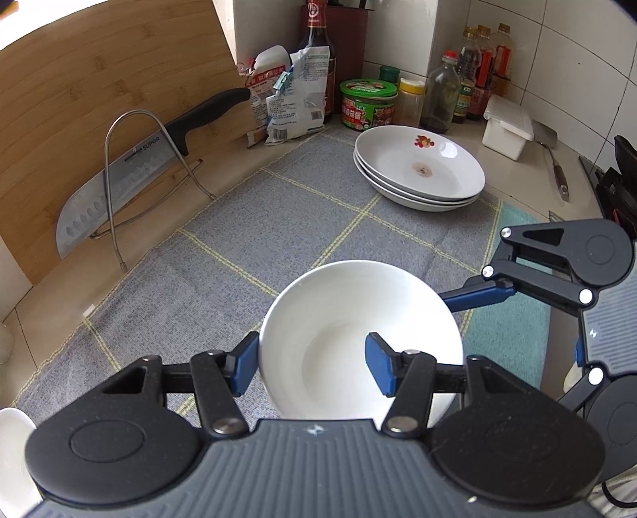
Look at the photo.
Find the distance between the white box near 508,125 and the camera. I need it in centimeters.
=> Approximately 43.2 centimeters.
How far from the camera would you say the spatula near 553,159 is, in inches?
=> Around 19.7 inches.
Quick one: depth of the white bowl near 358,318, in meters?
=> Estimated at 0.185 meters.
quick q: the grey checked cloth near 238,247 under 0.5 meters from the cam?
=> Yes
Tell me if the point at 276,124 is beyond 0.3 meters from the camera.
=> Yes
